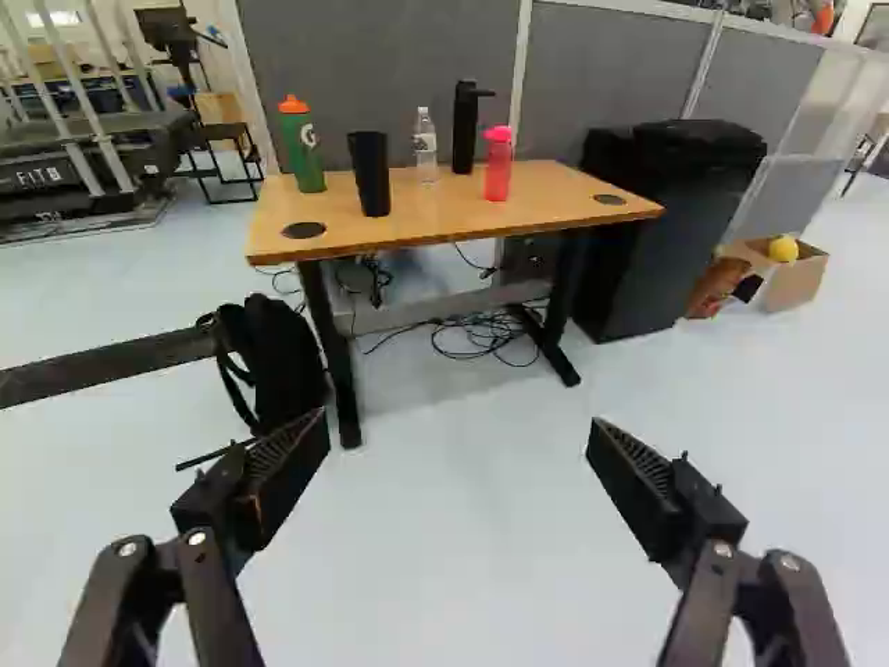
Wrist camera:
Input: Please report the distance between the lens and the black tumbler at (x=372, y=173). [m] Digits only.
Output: 0.800
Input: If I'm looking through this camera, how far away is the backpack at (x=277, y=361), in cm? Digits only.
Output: 107.4
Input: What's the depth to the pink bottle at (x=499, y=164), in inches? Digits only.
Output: 35.8
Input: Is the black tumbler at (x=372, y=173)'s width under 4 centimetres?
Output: no
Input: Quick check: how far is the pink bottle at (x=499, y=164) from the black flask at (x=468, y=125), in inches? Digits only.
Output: 11.0
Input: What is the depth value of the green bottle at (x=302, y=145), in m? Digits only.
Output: 0.884
